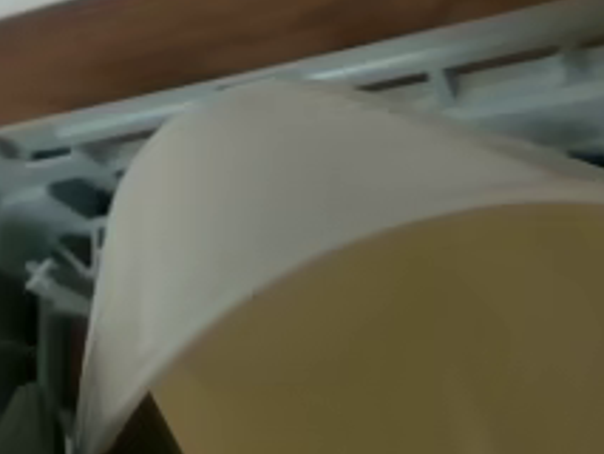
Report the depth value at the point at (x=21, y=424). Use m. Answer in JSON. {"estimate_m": 0.083}
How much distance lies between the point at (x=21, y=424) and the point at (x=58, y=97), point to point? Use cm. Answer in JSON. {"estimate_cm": 39.7}
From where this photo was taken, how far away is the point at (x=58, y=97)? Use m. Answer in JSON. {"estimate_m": 0.459}
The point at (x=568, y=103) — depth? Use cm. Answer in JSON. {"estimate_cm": 33.9}
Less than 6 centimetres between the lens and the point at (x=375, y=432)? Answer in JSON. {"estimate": false}
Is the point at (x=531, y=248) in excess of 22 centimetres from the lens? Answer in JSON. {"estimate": false}
